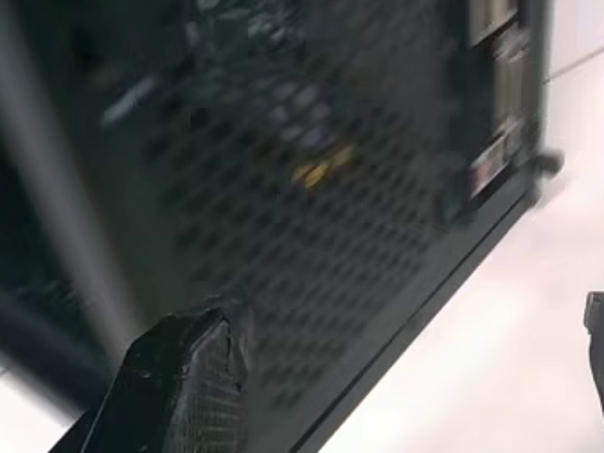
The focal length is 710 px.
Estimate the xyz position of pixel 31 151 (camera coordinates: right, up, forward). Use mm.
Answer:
(-48, 13, 131)

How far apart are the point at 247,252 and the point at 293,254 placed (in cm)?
1.8

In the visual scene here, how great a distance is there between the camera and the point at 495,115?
0.249 meters

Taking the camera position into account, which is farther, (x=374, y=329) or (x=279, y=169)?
(x=374, y=329)

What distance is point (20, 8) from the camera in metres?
0.119

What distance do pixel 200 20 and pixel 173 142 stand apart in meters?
0.025

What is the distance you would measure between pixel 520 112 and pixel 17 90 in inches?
7.48

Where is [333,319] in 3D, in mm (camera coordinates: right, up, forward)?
(10, -28, 210)

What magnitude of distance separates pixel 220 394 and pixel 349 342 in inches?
5.39

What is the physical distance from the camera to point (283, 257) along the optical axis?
0.607 feet

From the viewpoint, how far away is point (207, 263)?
0.540 feet

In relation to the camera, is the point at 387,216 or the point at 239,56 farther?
the point at 387,216

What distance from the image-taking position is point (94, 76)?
13.1 cm

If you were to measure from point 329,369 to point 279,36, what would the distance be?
10.3 cm

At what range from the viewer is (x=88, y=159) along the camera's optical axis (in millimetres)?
135

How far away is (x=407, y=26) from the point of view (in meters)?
0.195

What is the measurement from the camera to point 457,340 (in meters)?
0.246

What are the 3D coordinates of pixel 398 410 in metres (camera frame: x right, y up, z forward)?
(0.031, -0.060, 0.227)

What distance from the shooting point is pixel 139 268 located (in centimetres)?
15.1

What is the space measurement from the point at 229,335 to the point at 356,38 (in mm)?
111
